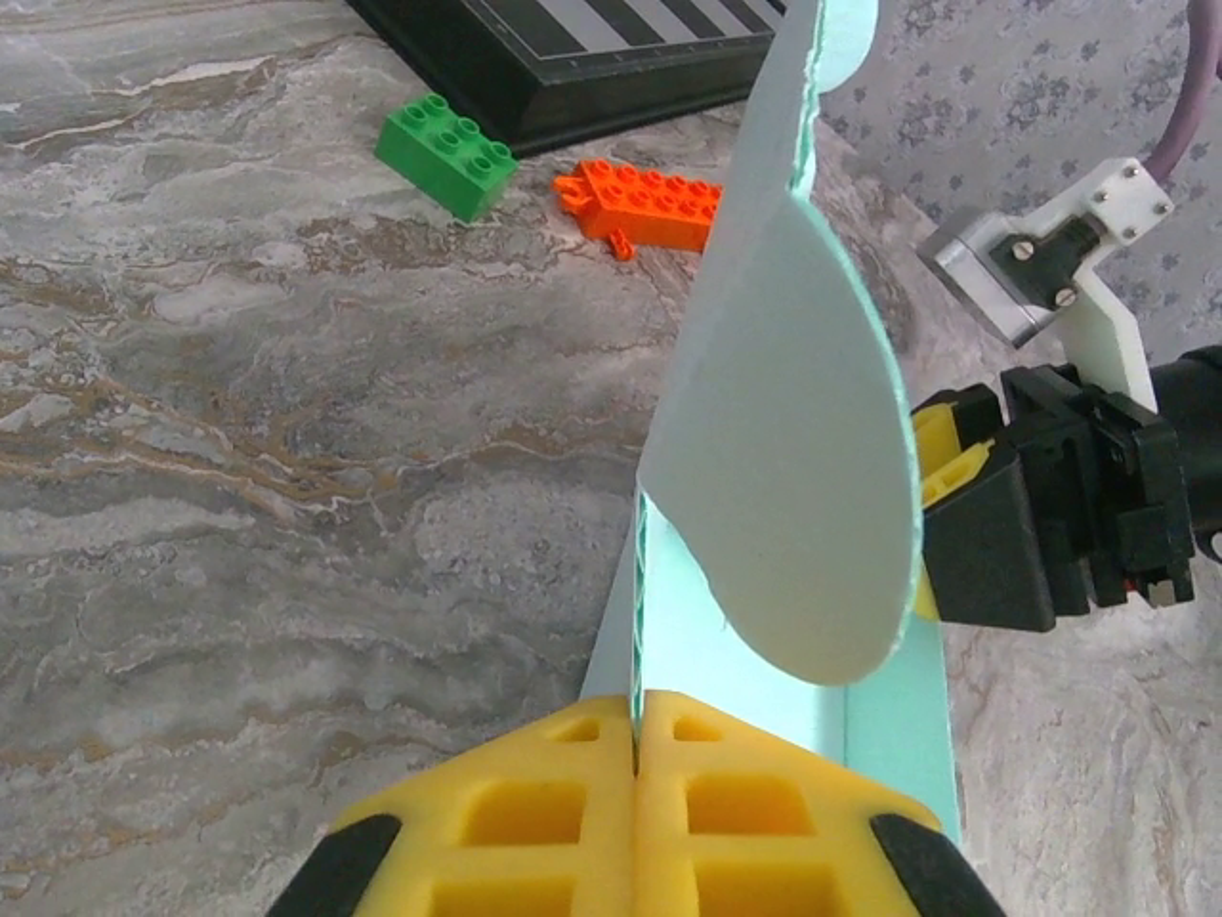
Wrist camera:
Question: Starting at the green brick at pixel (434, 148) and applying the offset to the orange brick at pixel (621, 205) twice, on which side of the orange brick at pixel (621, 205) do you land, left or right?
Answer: Right

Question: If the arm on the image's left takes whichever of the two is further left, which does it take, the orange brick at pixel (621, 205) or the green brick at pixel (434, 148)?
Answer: The green brick

